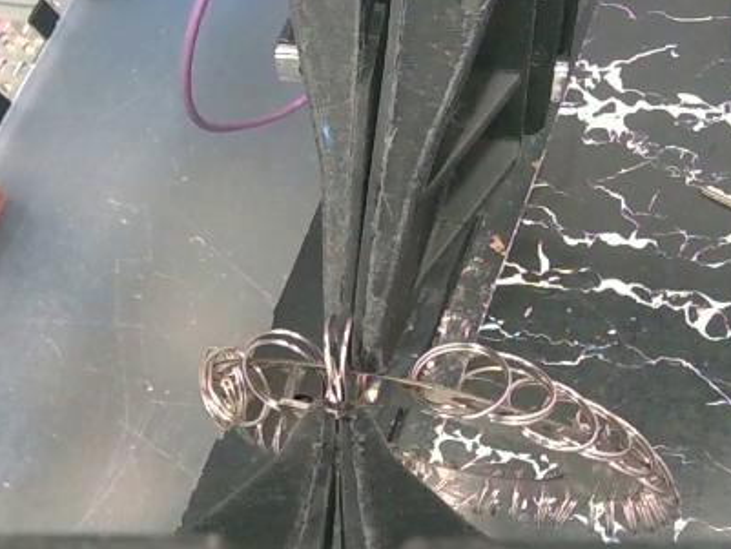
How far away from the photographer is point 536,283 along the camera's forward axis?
48.2 centimetres

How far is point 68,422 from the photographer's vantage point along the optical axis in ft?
1.800

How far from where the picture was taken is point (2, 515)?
1.746 ft

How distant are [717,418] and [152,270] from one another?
0.426 m

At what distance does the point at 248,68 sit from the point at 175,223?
15.7cm

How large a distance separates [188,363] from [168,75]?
0.291m

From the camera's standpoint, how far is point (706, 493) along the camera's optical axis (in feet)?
1.314

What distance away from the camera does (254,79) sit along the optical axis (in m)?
0.637

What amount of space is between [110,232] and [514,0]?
52.4 centimetres

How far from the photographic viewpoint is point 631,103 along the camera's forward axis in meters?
0.516

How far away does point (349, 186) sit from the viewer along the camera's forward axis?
146mm

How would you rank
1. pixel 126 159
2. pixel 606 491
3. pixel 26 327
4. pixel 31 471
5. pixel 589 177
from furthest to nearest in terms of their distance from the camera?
pixel 126 159 → pixel 26 327 → pixel 31 471 → pixel 589 177 → pixel 606 491

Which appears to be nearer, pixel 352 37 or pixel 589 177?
pixel 352 37

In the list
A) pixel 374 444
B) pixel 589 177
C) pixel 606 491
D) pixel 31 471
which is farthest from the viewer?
pixel 31 471

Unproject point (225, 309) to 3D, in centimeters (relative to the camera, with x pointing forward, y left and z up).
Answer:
(54.8, 10.8, -2.7)

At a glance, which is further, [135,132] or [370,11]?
[135,132]

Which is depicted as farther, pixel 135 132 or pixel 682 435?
pixel 135 132

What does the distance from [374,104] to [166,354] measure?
0.440 metres

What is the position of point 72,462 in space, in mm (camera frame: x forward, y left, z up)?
(533, 226, -144)

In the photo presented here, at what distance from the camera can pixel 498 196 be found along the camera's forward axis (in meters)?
0.521

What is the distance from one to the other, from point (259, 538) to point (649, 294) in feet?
1.397

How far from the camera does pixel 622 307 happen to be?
45.9 centimetres

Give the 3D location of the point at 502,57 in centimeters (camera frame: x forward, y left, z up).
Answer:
(16.7, -3.1, 4.9)
